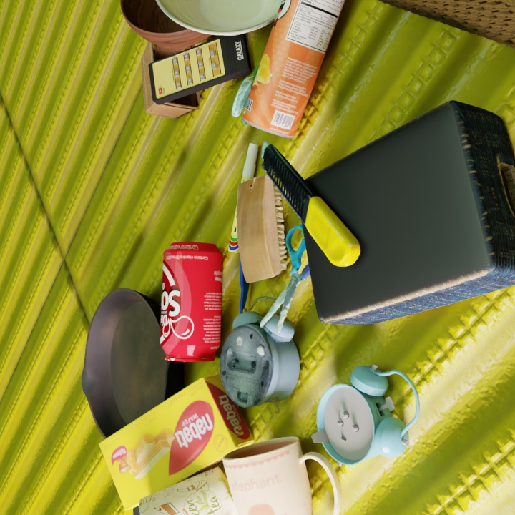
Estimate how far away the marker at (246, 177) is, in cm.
79.2
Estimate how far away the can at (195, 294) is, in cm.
81.1
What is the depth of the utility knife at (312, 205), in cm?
60.4
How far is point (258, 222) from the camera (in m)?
0.723
